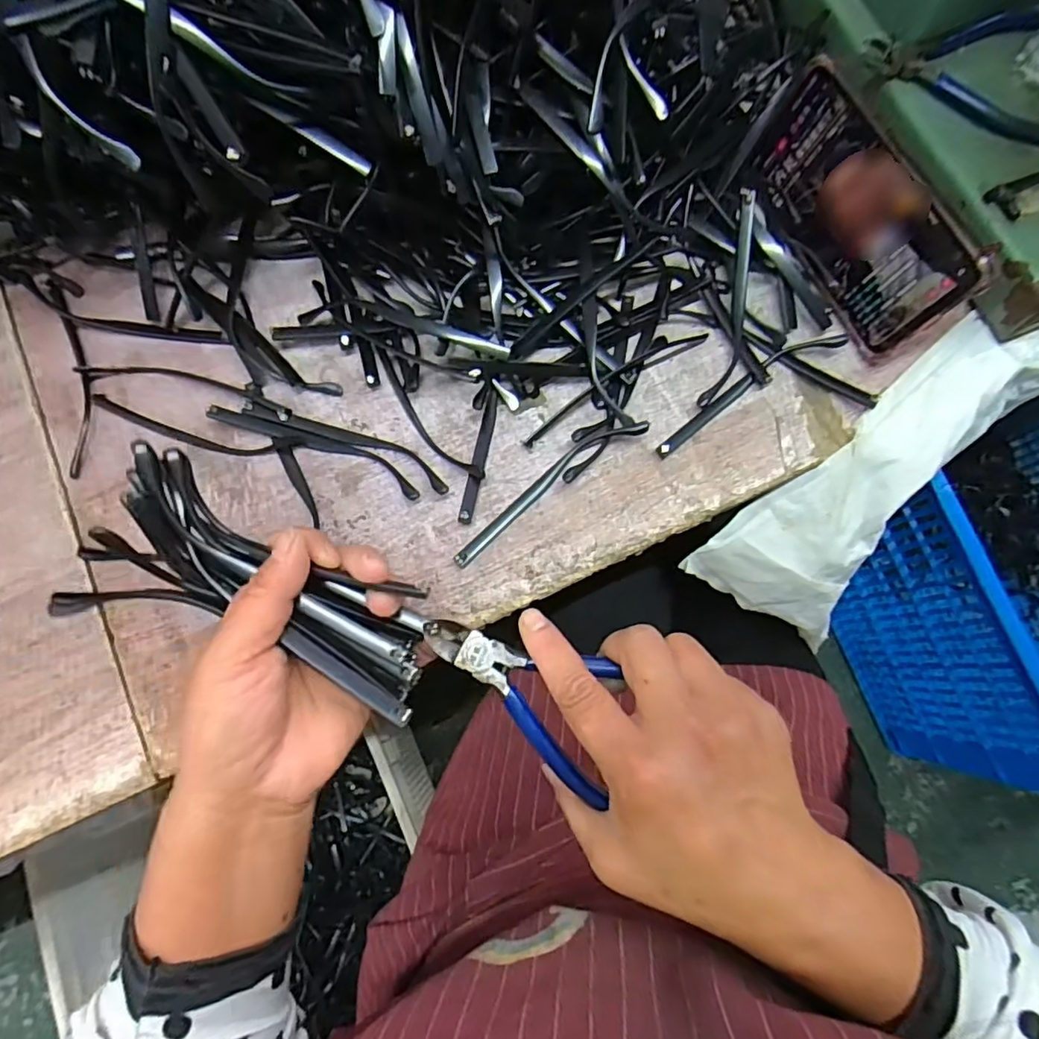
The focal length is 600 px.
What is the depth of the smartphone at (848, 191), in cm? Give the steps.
Edges: (783, 95), (942, 314)
Physical span across the line of sight ≈ 16.1 cm
Span in pixels = √((942 − 783)² + (314 − 95)²) = 271 px
Depth = focal length × physical span ÷ span in pixels = 600 × 16.1 ÷ 271 = 35.6 cm
